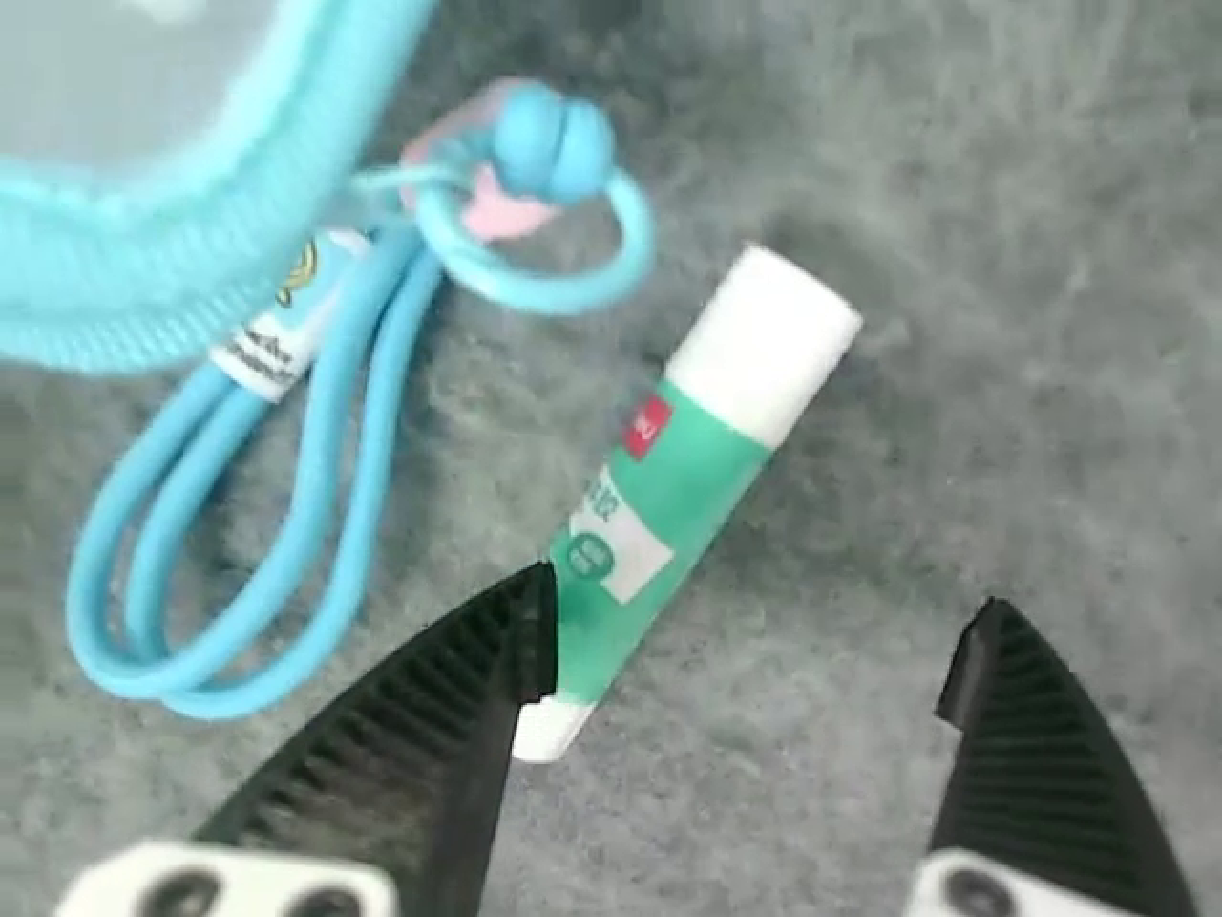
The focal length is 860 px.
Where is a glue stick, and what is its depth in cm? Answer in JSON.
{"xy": [669, 497], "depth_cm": 12.8}
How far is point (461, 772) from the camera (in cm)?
9.2
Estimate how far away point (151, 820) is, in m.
0.161
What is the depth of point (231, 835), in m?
0.079
